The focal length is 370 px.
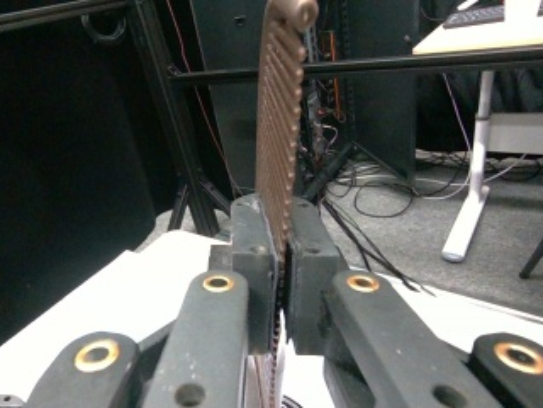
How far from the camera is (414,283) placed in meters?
1.298

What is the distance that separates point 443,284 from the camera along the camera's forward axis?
1.273m

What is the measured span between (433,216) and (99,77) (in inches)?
54.97

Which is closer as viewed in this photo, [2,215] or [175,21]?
[2,215]

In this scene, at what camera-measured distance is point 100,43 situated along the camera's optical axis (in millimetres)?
1139

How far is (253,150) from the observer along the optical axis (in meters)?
1.699

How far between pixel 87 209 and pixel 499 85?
169.3cm

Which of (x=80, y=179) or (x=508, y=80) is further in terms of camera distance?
(x=508, y=80)

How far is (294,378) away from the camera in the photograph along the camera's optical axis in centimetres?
34.4

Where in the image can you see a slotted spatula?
(279, 128)

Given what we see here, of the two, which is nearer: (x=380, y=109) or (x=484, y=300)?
(x=484, y=300)

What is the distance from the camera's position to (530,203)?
1.582 meters

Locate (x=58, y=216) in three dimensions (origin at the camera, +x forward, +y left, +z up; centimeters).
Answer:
(111.1, 67.6, -4.1)

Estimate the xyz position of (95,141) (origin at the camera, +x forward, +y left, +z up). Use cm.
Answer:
(119.0, 59.1, 20.8)

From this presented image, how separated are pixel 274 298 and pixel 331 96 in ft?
6.370

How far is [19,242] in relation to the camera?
3.328 ft

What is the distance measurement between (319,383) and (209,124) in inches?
51.35

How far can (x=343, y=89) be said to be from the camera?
189.5 cm
